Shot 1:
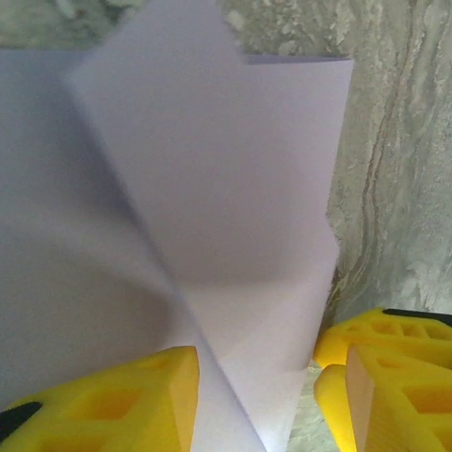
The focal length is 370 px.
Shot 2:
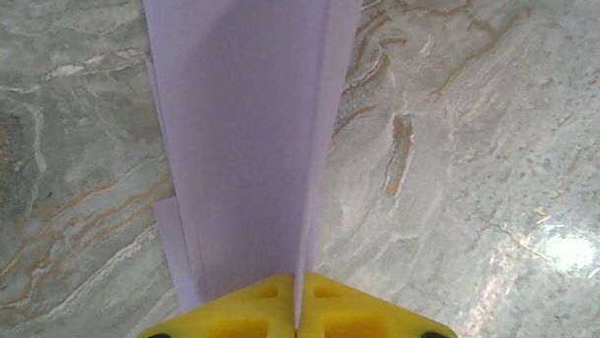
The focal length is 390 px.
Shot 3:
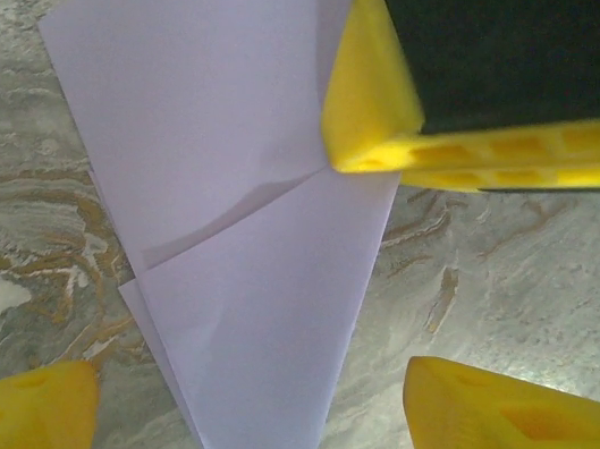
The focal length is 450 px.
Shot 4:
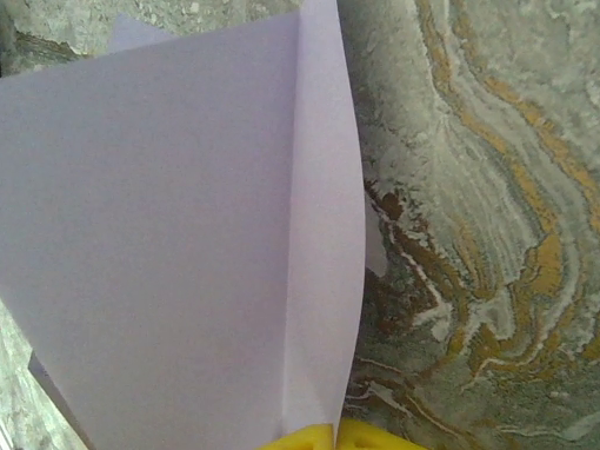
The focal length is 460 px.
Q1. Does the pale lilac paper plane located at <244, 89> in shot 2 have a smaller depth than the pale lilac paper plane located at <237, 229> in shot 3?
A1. yes

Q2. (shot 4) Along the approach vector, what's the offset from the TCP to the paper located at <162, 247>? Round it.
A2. about 2 cm

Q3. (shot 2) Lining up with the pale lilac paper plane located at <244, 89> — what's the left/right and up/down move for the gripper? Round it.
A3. 1 cm left and 4 cm up

